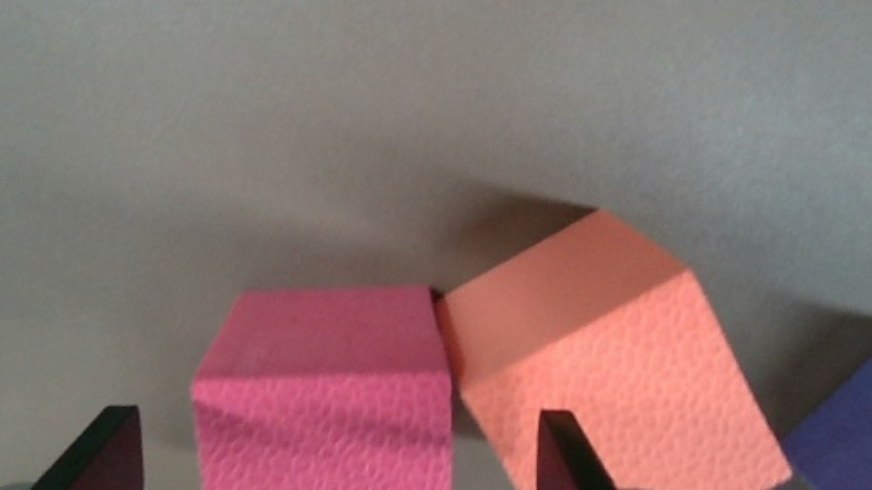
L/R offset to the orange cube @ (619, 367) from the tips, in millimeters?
65 mm to the right
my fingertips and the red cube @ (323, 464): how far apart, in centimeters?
0.8 cm
